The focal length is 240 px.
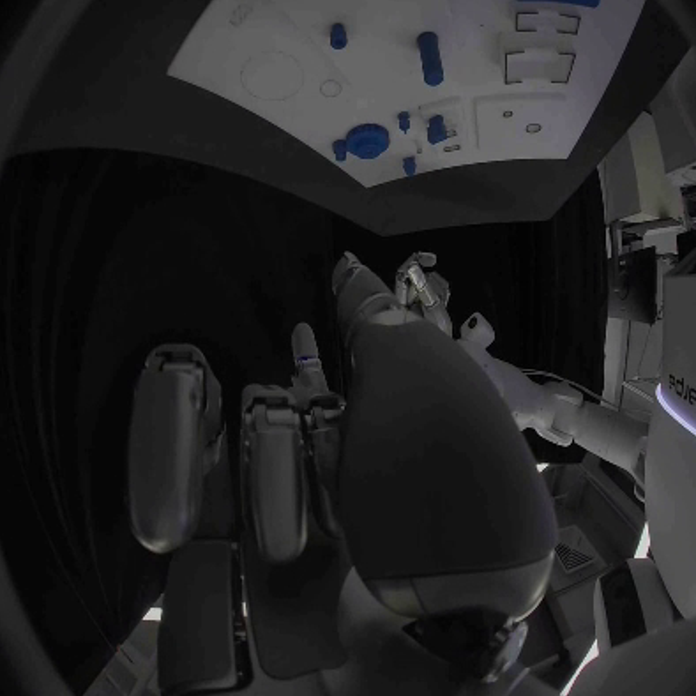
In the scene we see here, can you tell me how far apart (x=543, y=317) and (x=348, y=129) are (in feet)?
4.448

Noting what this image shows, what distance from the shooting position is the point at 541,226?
3.230ft

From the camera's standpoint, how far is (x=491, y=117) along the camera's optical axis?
0.211 m

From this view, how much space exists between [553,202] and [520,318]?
0.816m

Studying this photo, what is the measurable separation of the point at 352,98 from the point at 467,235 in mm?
992

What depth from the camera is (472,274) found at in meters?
1.031

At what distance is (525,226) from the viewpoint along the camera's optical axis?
3.287 ft

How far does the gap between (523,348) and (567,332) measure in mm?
298

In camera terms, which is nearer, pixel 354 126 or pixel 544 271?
pixel 354 126

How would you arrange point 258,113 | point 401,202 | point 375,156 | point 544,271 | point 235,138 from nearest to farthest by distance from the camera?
point 258,113
point 235,138
point 375,156
point 401,202
point 544,271

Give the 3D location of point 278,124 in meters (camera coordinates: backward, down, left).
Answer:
(-0.243, -0.224, 0.089)

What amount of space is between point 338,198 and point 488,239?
2.895ft

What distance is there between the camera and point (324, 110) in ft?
0.760

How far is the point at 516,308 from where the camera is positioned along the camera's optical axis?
1.073 metres

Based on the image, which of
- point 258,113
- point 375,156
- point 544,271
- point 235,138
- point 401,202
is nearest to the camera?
point 258,113

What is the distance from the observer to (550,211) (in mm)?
464

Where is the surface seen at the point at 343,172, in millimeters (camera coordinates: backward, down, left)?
(-392, -257, 10)

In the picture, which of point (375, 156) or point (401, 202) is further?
point (401, 202)

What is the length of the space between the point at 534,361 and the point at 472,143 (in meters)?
1.230

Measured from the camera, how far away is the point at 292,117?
236 mm

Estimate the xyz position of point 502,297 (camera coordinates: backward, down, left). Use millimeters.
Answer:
(-1033, -212, -775)

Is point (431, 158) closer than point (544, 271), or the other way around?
point (431, 158)

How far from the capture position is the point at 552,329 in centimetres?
105.3
